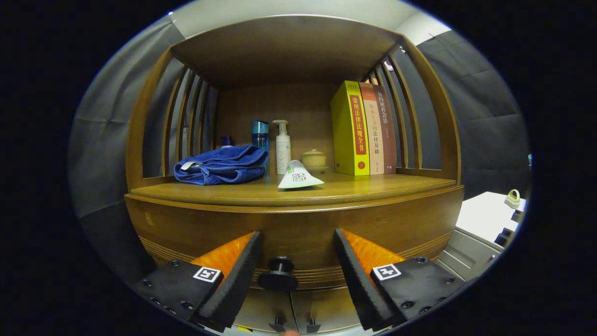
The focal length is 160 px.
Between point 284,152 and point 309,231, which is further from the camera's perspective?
point 284,152

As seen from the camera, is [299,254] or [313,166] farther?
[313,166]

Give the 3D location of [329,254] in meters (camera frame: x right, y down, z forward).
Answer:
(0.032, 0.103, 0.141)

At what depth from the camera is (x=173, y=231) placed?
5.47 inches

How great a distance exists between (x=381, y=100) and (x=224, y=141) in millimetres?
473

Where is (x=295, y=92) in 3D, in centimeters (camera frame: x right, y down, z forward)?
(-1.0, -30.5, 50.8)

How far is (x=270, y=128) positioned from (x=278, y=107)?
0.306 feet

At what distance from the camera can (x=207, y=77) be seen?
0.39 m

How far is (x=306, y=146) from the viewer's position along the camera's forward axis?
49.9cm

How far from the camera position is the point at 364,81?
45.8cm

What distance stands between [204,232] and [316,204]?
126 millimetres

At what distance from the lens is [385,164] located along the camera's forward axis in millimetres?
332

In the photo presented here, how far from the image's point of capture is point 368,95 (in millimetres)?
333

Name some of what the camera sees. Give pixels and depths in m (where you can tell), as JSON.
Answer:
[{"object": "countertop", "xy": [372, 187]}, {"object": "wooden drawer", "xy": [295, 233], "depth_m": 0.139}, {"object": "drawer knob", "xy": [277, 275]}]

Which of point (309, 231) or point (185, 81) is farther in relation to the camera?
point (185, 81)

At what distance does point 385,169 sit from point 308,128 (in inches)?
11.14

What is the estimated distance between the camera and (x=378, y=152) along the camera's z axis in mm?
332

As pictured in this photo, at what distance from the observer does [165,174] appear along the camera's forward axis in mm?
275
